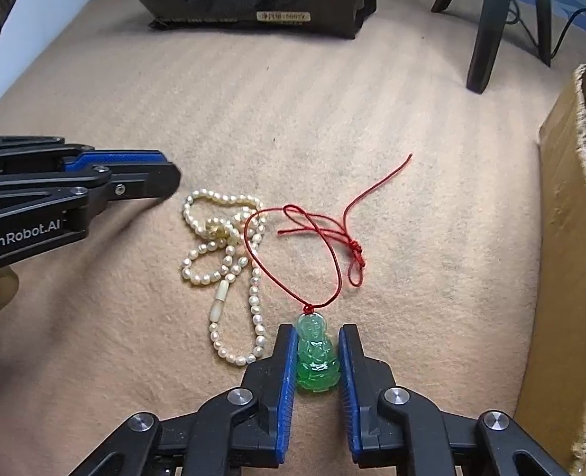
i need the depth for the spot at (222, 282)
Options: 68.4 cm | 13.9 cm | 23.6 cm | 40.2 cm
13.9 cm
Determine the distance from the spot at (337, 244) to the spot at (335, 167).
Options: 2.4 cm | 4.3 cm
4.3 cm
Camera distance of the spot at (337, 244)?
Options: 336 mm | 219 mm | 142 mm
142 mm
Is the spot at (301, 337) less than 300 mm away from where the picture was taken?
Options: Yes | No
Yes
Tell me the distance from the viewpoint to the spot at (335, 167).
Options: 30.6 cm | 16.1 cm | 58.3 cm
16.1 cm
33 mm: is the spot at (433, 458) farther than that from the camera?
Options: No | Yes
Yes
